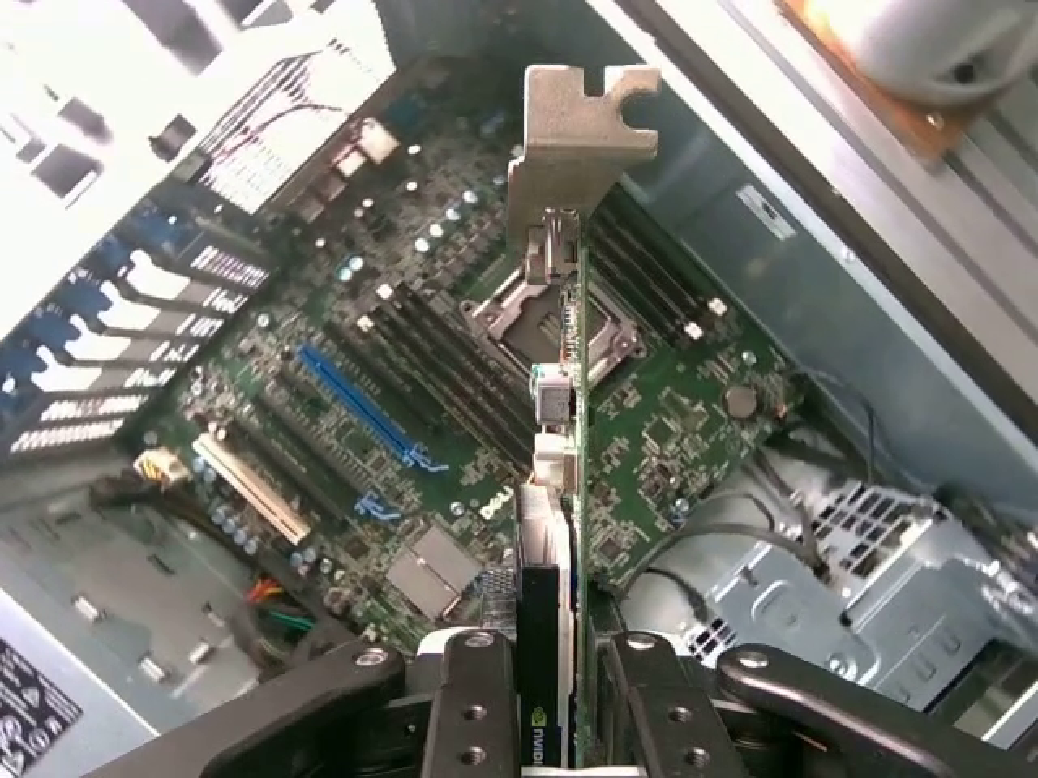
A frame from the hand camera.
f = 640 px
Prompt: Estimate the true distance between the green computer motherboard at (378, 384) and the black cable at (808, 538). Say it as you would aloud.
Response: eleven inches

